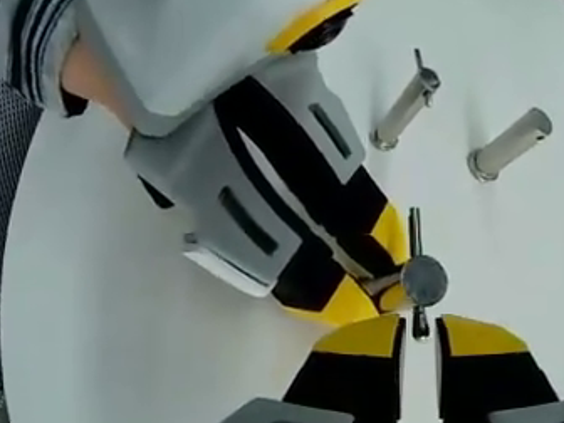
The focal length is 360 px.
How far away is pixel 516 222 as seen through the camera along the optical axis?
0.679ft

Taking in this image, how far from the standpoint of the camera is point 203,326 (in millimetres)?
165

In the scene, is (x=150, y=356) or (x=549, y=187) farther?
(x=549, y=187)

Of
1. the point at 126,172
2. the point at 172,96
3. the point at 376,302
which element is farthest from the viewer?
the point at 126,172

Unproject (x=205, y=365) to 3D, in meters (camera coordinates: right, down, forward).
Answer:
(-0.041, 0.073, 0.159)

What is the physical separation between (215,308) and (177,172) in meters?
0.088

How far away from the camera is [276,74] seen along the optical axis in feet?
0.410

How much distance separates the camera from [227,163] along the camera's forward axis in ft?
0.364

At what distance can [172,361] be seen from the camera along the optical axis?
0.157m

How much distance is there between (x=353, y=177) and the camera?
14.4cm

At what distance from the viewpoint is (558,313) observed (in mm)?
186

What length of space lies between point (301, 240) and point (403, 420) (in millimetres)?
117

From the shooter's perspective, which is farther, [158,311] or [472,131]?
[472,131]

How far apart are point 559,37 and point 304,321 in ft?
1.517

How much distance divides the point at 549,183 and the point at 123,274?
0.302 metres

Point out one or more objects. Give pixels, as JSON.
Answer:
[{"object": "cotter pin", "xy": [413, 234]}]

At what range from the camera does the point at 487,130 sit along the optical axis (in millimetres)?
232

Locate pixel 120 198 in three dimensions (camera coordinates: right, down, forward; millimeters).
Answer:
(-89, -3, 179)
